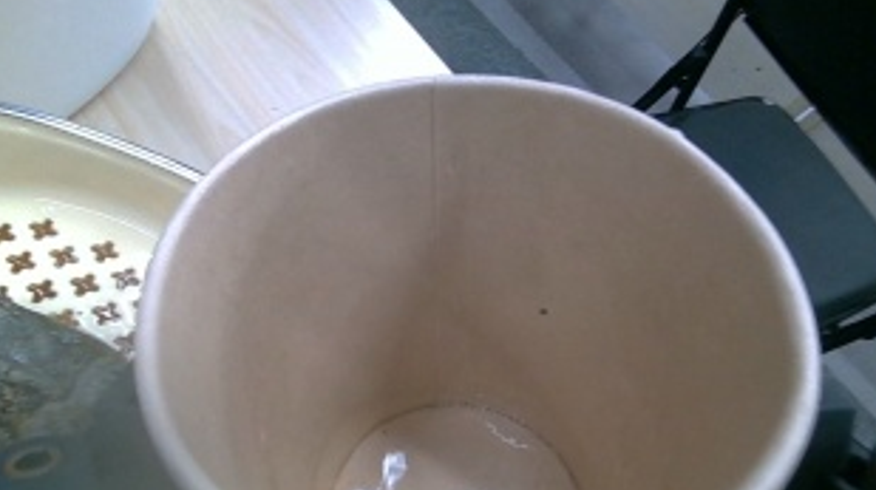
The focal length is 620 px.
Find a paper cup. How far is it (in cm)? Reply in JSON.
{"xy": [480, 366], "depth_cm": 14.5}
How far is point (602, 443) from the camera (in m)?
0.12
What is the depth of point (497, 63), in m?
1.56
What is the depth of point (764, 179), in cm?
92.9
